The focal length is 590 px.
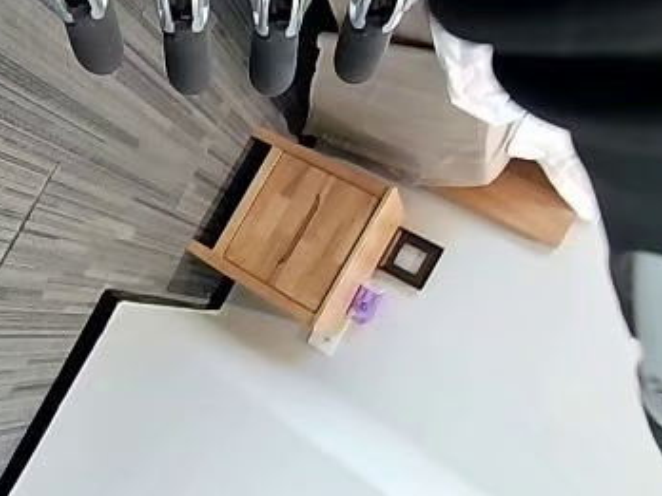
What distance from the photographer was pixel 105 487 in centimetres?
120.4

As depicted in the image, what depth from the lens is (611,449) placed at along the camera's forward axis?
1468 millimetres

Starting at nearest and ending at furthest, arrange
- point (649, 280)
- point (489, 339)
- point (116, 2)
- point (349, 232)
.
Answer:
point (649, 280)
point (116, 2)
point (349, 232)
point (489, 339)

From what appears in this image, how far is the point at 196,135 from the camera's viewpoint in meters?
1.262

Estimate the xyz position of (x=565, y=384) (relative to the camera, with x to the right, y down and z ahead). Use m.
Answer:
(0.552, 0.323, 1.509)

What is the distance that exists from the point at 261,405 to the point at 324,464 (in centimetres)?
15.7

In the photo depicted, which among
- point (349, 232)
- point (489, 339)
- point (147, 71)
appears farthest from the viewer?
point (489, 339)

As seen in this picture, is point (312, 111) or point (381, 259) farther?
point (381, 259)

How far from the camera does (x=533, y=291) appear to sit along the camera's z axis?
1554 millimetres

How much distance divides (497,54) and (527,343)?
153.4 cm

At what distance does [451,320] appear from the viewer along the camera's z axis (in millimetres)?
1582

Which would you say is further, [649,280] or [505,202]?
[505,202]

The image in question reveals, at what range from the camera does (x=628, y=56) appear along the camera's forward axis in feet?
0.263

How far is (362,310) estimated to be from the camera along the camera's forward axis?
1575mm

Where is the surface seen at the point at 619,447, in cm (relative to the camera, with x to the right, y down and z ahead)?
(64.9, 45.1, 146.6)

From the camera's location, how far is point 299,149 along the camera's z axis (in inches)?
56.35

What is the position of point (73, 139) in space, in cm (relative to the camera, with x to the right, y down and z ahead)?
(-43.9, -18.4, 97.1)

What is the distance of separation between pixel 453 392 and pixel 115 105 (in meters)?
1.064

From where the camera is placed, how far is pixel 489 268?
5.196ft

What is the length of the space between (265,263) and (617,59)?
135.1cm

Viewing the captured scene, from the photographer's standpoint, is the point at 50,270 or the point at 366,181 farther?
the point at 366,181

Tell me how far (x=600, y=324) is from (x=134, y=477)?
1.117 metres

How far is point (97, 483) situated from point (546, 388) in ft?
3.423
